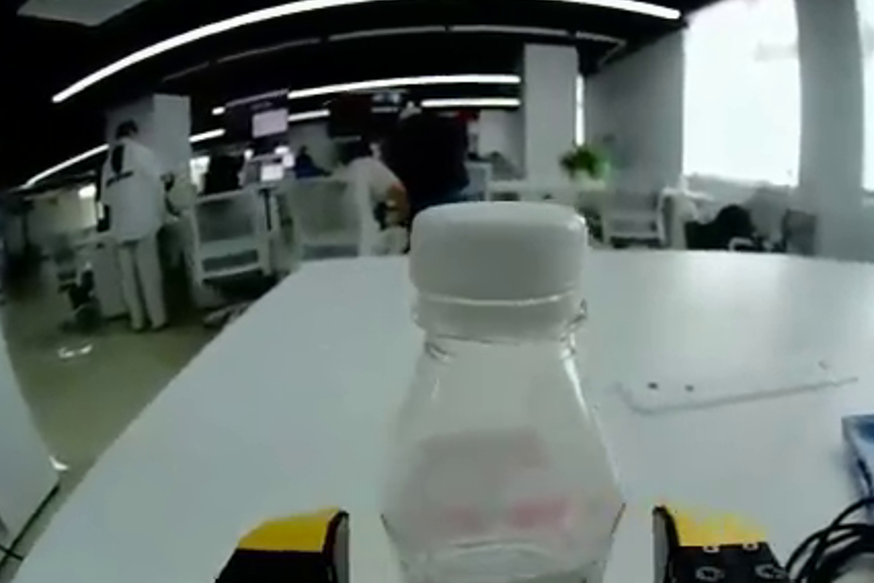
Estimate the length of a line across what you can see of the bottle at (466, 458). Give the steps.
Real span ≈ 4.5 cm
Endpoints: (390, 458), (608, 458)
Apparent span = 608 - 390 = 218 px
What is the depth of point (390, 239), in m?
2.45
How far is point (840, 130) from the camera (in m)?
1.89
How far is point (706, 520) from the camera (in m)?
0.09
